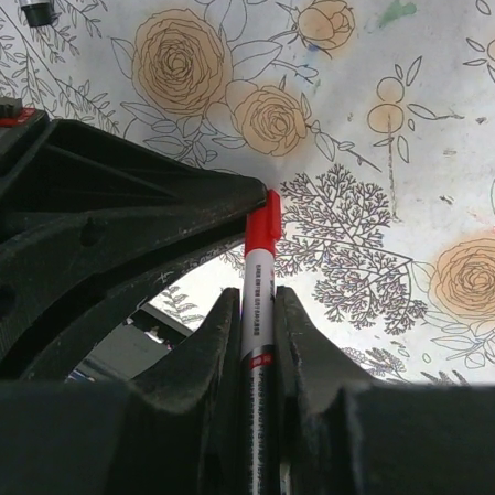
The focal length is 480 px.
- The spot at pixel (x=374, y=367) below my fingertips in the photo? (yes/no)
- Yes.
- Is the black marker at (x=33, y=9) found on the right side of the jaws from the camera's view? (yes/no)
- No
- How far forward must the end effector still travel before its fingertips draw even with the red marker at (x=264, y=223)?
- Estimated 36 millimetres.
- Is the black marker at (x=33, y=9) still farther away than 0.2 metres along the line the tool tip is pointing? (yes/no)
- No
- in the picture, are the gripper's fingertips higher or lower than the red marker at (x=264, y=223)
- The gripper's fingertips are lower in the picture.
